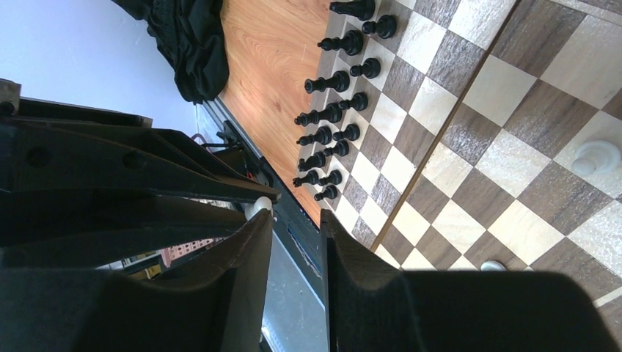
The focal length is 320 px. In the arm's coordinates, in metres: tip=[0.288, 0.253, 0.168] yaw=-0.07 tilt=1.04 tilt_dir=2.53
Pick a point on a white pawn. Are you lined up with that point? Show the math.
White pawn: at (599, 157)
Going straight down, the gripper lands at: (450, 163)
Offset right in the picture ≈ 0.073 m
Offset up in the picture ≈ 0.027 m
Picture right, in the arm's axes = (cos(yaw), sin(yaw)) = (cos(-0.07), sin(-0.07)) = (0.998, -0.070)
Picture up, in the arm's axes = (-sin(yaw), cos(yaw)) = (0.070, 0.998)
Move = offset right × picture right + offset up × picture up = 0.073 × (0.998, -0.070) + 0.027 × (0.070, 0.998) = (0.075, 0.022) m
Target = tip + move = (0.288, 0.253) + (0.075, 0.022) = (0.363, 0.275) m
Distance to move = √(0.075² + 0.022²) = 0.078 m
Lined up (within 0.02 m)? 0.078 ≥ 0.02, so no
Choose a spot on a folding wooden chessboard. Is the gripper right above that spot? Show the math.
Folding wooden chessboard: at (493, 92)
Going straight down, the gripper lands at: (450, 163)
Offset right in the picture ≈ 0.019 m
Offset up in the picture ≈ 0.050 m
Picture right, in the arm's axes = (cos(yaw), sin(yaw)) = (cos(-0.07), sin(-0.07)) = (0.998, -0.070)
Picture up, in the arm's axes = (-sin(yaw), cos(yaw)) = (0.070, 0.998)
Move = offset right × picture right + offset up × picture up = 0.019 × (0.998, -0.070) + 0.050 × (0.070, 0.998) = (0.022, 0.049) m
Target = tip + move = (0.288, 0.253) + (0.022, 0.049) = (0.310, 0.302) m
Distance to move = √(0.022² + 0.049²) = 0.054 m
Lined up (within 0.02 m)? 0.054 ≥ 0.02, so no
